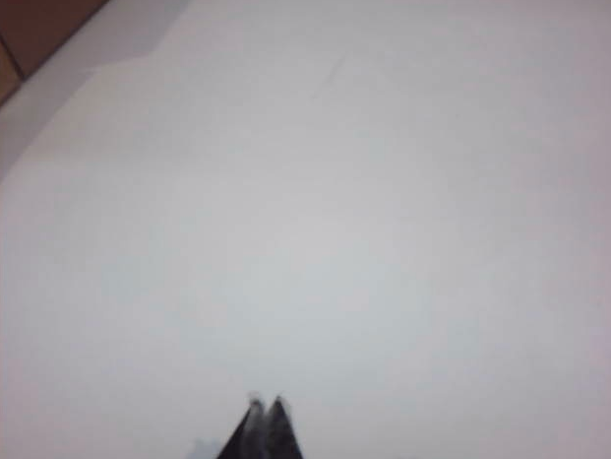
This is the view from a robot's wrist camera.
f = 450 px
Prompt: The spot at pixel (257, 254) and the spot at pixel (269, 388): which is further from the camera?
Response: the spot at pixel (257, 254)

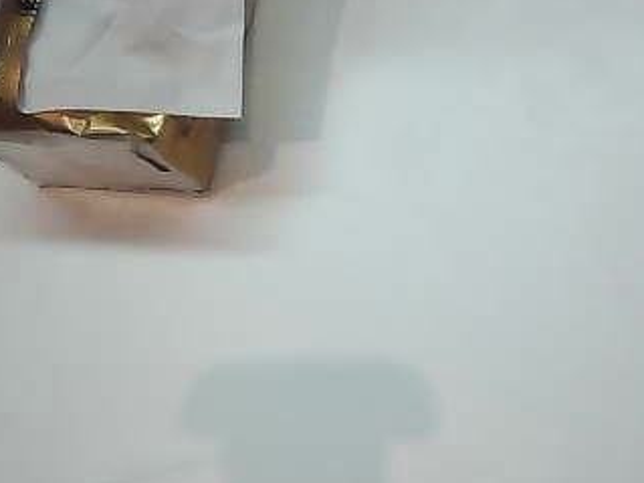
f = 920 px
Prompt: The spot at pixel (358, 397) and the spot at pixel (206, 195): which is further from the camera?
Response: the spot at pixel (206, 195)

